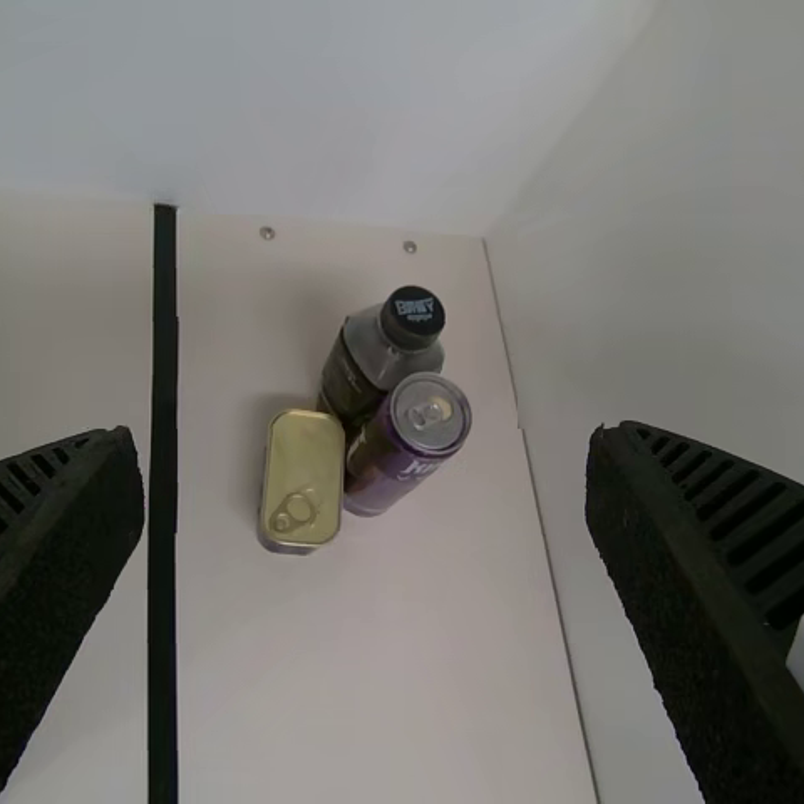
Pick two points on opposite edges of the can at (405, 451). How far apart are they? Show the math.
True span ≈ 5.0 cm
Opposite edges: (372, 418), (427, 474)
Span in the image = √((427 - 372)² + (474 - 418)²) = 78 px
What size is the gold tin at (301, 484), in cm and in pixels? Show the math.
True span ≈ 10.3 cm
Opposite edges: (297, 553), (307, 411)
Span in the image = √((307 - 297)² + (553 - 411)²) = 142 px
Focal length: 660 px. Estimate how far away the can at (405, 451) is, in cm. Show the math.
Distance = focal length · true span / span in the image = 660 · 5.0 / 78 = 42.3 cm
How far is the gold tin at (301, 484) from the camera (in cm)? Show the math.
Distance = focal length · true span / span in the image = 660 · 10.3 / 142 = 47.9 cm
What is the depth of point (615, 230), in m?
0.498
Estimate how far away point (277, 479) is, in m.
0.467
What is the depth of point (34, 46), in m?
0.428
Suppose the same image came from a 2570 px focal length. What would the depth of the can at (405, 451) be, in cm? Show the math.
Distance = focal length · true span / span in the image = 2570 · 5.0 / 78 = 164.7 cm
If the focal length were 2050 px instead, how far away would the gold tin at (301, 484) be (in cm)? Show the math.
Distance = focal length · true span / span in the image = 2050 · 10.3 / 142 = 148.7 cm
